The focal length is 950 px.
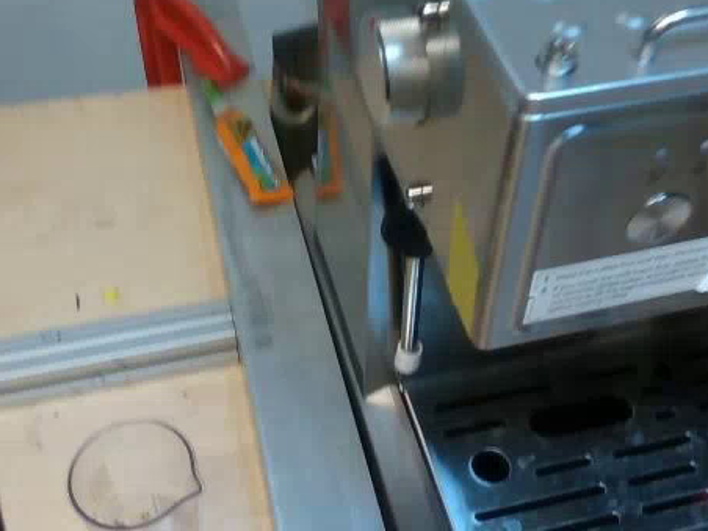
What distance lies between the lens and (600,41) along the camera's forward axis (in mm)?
242

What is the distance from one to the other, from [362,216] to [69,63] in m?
0.92

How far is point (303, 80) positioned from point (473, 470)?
29.7 cm

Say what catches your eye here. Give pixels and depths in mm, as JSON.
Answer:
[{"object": "white label", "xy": [639, 276], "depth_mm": 292}, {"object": "pale wooden table", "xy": [21, 226], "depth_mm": 642}, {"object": "orange tag", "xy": [251, 158], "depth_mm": 603}, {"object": "plain yellow sticker", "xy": [462, 271], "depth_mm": 305}, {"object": "drip tray", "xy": [600, 506], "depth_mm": 452}, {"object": "grey metal rail", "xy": [265, 335], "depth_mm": 523}]

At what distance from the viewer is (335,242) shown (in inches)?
20.62

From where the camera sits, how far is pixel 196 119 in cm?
65.3

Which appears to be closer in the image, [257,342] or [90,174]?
[257,342]

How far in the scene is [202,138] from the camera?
637 mm

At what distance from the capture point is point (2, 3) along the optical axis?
46.34 inches

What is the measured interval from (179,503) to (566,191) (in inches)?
8.60

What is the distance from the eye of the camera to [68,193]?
2.175 ft

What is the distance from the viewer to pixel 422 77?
0.30 m

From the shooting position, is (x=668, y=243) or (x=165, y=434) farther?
(x=165, y=434)

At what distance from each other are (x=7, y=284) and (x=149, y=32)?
0.23 m

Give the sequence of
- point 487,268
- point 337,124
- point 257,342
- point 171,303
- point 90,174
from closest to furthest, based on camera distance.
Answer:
point 487,268
point 337,124
point 257,342
point 171,303
point 90,174

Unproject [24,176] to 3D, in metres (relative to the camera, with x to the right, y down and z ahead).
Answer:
(-0.232, -0.063, 0.674)

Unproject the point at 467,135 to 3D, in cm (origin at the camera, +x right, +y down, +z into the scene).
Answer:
(3.3, -3.8, 27.5)

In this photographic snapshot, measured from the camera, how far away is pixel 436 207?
0.32m
